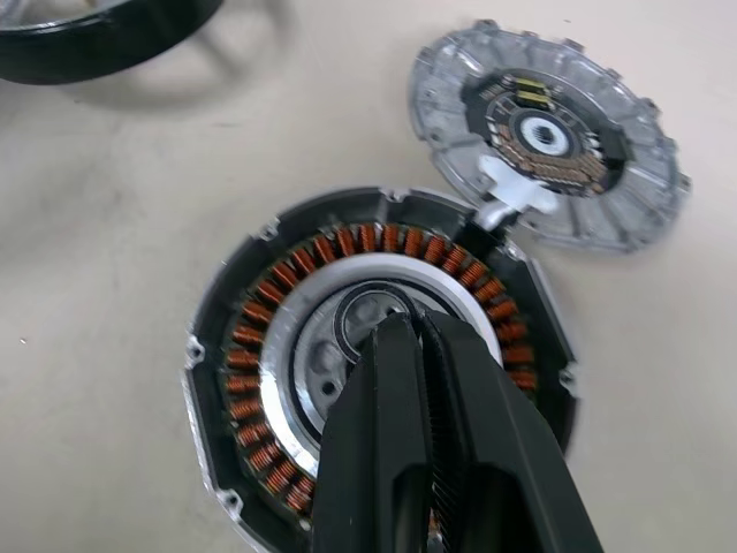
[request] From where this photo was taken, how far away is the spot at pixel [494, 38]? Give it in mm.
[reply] About 156 mm.
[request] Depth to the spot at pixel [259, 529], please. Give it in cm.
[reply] About 10.0 cm.
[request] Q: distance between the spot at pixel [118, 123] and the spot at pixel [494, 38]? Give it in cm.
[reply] About 13.2 cm.
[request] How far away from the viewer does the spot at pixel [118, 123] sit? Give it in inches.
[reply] About 6.0 in.
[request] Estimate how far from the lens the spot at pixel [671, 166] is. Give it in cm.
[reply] About 14.7 cm.
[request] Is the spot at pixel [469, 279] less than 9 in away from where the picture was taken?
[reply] Yes.
